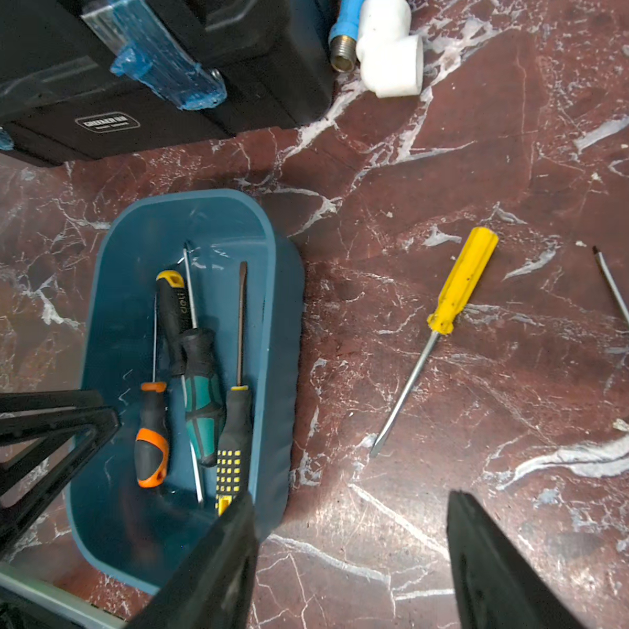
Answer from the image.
Which answer, right or left, is the true side of the gripper where the yellow handle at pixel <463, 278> sits in the camera view? Answer in JSON.
Answer: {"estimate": "right"}
A crop window starts centred on the image; to move it farther from the black toolbox at pixel <9, 62>, should it slide right or left? Answer in JSON.
Answer: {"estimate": "right"}
Suppose the yellow handle was the goal and the gripper had been traveling to the left as the camera sees it. Has it stopped short or overshot? Answer in JSON.
Answer: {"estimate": "overshot"}
If the black toolbox at pixel <9, 62> were shoved to the right across the picture, would it head toward the edge or the middle? Answer in JSON.
Answer: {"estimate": "the middle"}
